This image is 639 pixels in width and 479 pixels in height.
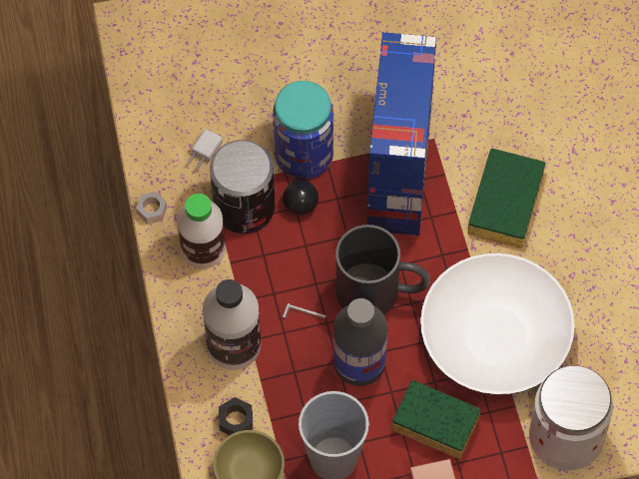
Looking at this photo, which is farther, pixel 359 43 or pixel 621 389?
pixel 359 43

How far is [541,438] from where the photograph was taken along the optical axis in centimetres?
283.0

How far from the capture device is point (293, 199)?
9.800 feet

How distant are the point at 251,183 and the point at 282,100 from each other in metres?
0.106

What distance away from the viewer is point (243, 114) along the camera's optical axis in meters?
3.081

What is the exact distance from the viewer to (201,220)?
289.7 centimetres

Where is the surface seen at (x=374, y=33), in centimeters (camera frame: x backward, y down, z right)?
(-312.8, -25.7, 6.9)

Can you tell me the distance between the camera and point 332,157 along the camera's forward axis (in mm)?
3046

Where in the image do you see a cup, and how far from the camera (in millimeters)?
(333, 433), 2885 millimeters

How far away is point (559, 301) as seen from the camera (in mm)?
2934

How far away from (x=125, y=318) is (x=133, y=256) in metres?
0.099

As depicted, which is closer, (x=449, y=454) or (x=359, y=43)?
(x=449, y=454)

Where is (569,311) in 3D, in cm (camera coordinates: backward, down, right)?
(-291.8, 8.4, 29.0)

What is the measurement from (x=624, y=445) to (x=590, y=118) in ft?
1.402

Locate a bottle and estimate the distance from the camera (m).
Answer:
(359,343), 2.825 m

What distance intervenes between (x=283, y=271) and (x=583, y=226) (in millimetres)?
365

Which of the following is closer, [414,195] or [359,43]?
[414,195]

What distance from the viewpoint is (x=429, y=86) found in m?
2.863

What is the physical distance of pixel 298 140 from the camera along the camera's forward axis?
2.943 metres
